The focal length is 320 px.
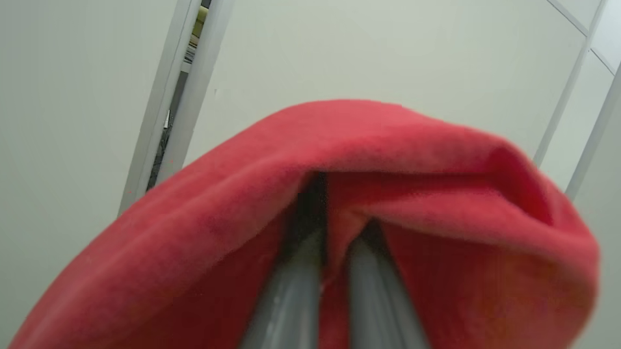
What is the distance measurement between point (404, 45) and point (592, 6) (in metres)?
0.741

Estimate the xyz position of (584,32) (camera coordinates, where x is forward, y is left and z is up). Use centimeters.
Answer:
(89.5, -87.5, 45.2)

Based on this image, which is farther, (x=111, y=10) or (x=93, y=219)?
(x=93, y=219)

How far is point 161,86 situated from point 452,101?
26.29 inches

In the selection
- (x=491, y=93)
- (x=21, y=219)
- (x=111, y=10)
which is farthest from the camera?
(x=491, y=93)

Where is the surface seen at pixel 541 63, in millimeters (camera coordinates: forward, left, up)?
(876, -697, 335)

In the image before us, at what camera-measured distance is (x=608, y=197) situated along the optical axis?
0.785 metres

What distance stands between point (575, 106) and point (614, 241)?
47.2 centimetres

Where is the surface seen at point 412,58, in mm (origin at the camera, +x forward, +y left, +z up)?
(696, -232, 265)

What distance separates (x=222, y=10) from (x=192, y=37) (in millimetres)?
68

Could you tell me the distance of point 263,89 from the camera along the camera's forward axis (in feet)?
1.967

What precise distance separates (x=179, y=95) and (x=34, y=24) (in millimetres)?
209

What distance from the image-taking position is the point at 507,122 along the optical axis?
0.910 meters

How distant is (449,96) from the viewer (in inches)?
30.80

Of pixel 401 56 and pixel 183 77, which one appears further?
pixel 401 56

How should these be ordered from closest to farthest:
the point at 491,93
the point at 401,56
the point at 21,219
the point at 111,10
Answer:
1. the point at 111,10
2. the point at 21,219
3. the point at 401,56
4. the point at 491,93

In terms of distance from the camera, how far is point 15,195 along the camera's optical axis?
51.1 centimetres

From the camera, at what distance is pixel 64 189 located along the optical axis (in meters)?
0.537

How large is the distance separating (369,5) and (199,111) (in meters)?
0.391

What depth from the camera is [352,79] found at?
659 mm

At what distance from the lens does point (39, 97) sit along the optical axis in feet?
1.568

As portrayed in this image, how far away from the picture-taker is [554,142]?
1003 mm

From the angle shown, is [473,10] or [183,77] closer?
[183,77]
